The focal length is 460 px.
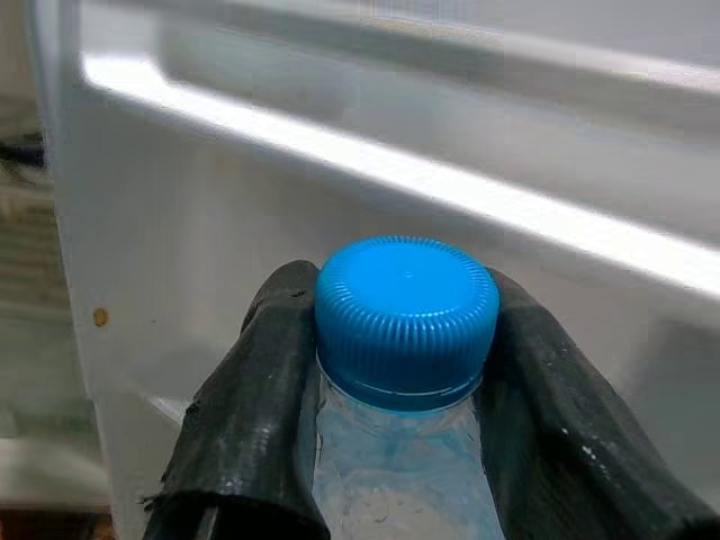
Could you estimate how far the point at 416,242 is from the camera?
86mm

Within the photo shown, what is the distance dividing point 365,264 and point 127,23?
0.196 metres

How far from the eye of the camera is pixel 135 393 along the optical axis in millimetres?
313

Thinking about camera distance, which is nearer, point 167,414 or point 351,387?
point 351,387

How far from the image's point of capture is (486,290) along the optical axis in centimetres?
7.2

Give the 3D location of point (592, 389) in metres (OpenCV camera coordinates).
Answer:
(0.031, 0.017, 0.061)

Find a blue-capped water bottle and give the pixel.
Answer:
[407, 339]

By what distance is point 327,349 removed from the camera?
0.071 meters

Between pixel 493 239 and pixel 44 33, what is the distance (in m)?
0.214

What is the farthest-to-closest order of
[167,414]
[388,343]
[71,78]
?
[167,414] > [71,78] > [388,343]

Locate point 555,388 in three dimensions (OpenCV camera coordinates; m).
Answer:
(0.026, 0.016, 0.060)

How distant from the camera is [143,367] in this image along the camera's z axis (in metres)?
0.324

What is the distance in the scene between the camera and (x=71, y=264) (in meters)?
0.275

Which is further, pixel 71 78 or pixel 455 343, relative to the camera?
pixel 71 78

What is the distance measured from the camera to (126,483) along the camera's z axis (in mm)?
381

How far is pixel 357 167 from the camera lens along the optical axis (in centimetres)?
16.0

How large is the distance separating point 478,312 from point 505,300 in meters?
0.012

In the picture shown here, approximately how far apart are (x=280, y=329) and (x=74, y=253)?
0.852 feet
